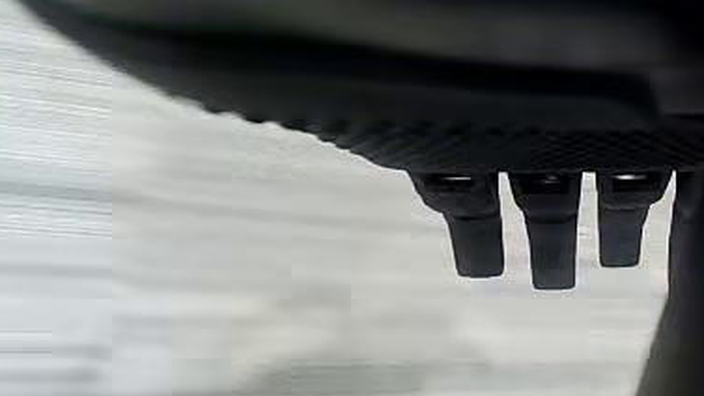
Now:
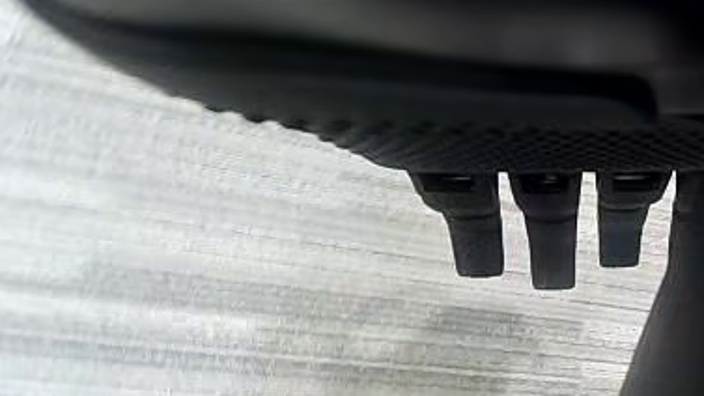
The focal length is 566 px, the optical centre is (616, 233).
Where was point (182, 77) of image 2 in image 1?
on the gripper
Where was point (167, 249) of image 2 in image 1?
[294, 336]
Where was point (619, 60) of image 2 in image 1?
on the gripper
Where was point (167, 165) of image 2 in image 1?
[282, 256]
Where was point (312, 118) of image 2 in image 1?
on the gripper
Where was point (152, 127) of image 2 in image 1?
[262, 222]
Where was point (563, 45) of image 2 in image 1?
on the gripper
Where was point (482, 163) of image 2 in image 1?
on the gripper
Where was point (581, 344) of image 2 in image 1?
hidden
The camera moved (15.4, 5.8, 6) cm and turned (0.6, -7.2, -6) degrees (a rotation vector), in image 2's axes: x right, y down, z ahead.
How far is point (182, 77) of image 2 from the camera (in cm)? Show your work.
In image 1: it moves with the camera, so can't triangulate
Estimated depth ≈ 5.6 cm
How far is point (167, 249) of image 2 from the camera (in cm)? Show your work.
In image 1: (294, 336)
Lens distortion: small
Without the rotation = (294, 336) rotated by (-0.6, 7.2, 6) degrees = (373, 307)
Disparity in x = 373 − 167 = 206 px
Pixels from centre = 373 − 616 = -243 px
Depth = (focal length × move right − pixels from centre × move ahead) ÷ disparity = (566 × 15.4 − (-243) × 6) ÷ 206 = (8716.4 − (-1458)) ÷ 206 = 10174.4 ÷ 206 = 49.4 cm
